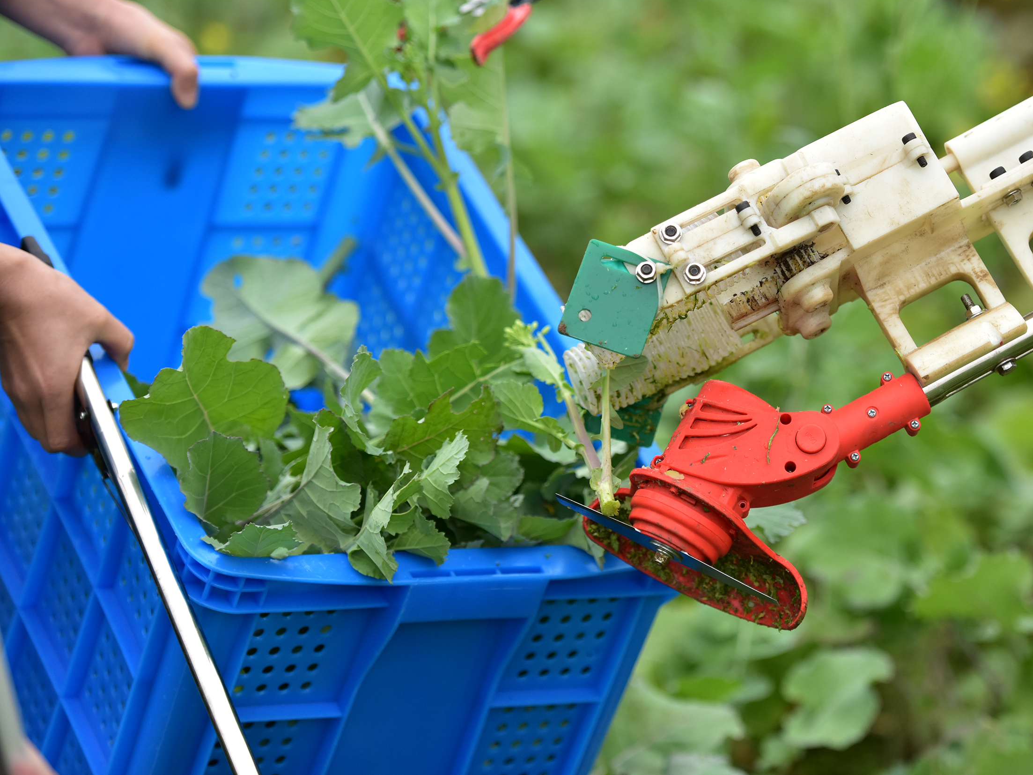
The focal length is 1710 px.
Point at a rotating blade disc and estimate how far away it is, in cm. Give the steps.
Pixel: (660, 546)
Endpoints: (557, 495), (778, 602)
Size in pixels = √((778 − 557)² + (602 − 495)²) = 246 px
Real size ≈ 16.2 cm
Distance from the camera = focal length × real size / size in pixels = 1710 × 16.2 / 246 = 112.6 cm
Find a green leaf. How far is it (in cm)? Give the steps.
Pixel: (205, 398)
Endpoints: (122, 425), (280, 376)
Size in pixels = √((280 − 122)² + (425 − 376)²) = 165 px
Real size ≈ 11.2 cm
Distance from the camera = focal length × real size / size in pixels = 1710 × 11.2 / 165 = 116.1 cm
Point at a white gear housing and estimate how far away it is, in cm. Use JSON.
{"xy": [885, 239], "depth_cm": 115.7}
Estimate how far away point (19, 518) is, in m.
1.356
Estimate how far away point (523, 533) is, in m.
1.205
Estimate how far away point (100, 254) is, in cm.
153.6
